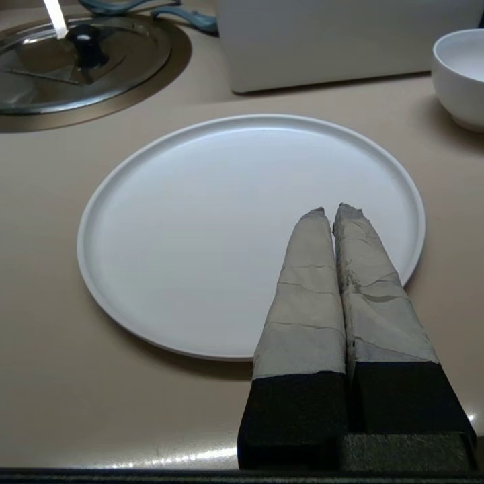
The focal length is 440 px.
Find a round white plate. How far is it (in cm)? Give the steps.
Pixel: (197, 207)
Edges: (97, 301), (391, 156)
Apparent span = sqrt((391 - 97)^2 + (301 - 156)^2) = 328 px
Real span ≈ 24.3 cm
Depth = focal length * real span / apparent span = 440 * 24.3 / 328 = 32.6 cm
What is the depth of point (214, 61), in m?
0.521
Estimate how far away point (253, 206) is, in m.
0.338
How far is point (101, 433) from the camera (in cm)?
22.8
